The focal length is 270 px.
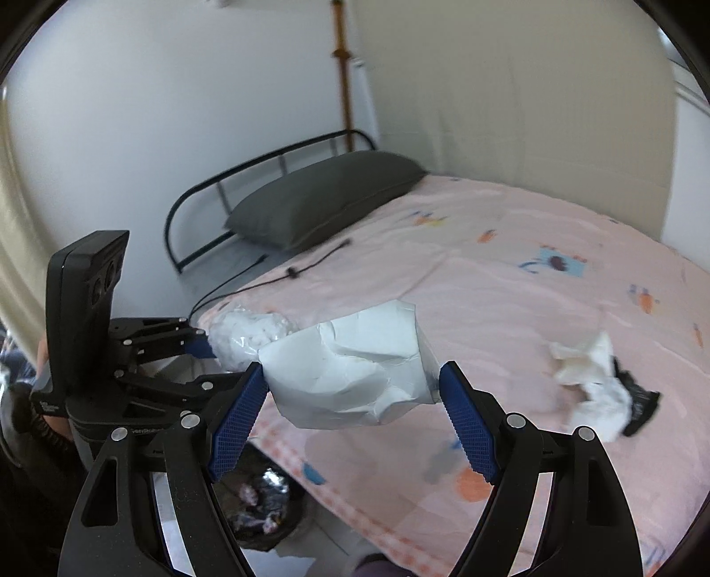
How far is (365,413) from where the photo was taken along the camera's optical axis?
4.38 inches

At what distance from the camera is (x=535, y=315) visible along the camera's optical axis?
36.3 centimetres

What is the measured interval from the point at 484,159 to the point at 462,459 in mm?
933

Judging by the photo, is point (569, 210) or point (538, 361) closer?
point (538, 361)

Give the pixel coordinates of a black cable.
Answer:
[294,274]

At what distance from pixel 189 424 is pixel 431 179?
1.015 meters

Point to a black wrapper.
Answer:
(640,401)

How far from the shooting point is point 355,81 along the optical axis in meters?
0.908

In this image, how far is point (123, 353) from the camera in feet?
0.447

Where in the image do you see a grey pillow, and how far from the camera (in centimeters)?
[329,190], 62.8 centimeters

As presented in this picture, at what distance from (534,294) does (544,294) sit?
2.2 centimetres

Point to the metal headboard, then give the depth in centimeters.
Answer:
(222, 195), 76.4 centimeters

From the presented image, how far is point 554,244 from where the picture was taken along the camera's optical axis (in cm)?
48.5

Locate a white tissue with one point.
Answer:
[590, 377]

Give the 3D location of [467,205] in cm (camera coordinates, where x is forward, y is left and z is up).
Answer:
(69.4, -33.3, 25.6)

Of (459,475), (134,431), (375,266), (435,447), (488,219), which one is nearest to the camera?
(134,431)

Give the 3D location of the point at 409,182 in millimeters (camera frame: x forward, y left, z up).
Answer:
(780, -186, 350)

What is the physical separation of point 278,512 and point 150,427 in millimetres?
599

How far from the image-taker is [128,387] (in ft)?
0.382

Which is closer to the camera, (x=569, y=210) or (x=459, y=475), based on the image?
(x=459, y=475)

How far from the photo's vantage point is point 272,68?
2.267 ft

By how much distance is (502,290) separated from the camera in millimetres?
424

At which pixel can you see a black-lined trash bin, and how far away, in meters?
(262, 501), 0.513 meters
